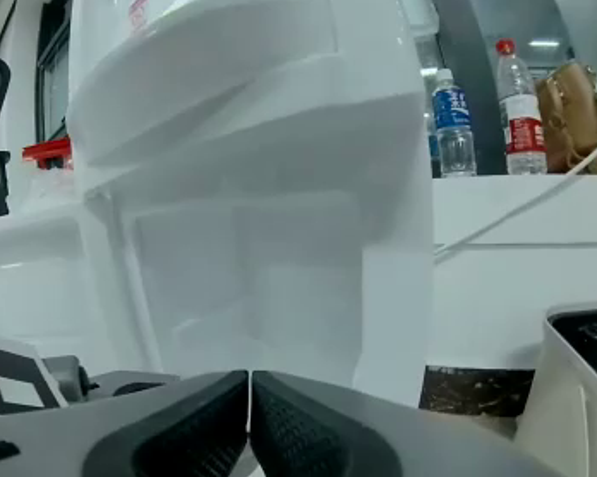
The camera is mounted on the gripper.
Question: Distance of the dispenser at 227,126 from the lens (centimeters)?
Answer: 11.3 cm

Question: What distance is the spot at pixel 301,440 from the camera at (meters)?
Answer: 0.071 m

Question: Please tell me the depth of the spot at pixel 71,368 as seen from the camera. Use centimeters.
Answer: 9.7 cm

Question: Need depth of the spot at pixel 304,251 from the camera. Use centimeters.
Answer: 33.7 cm

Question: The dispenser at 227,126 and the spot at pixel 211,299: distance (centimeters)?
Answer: 27.0 cm

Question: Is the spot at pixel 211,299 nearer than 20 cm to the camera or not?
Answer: no

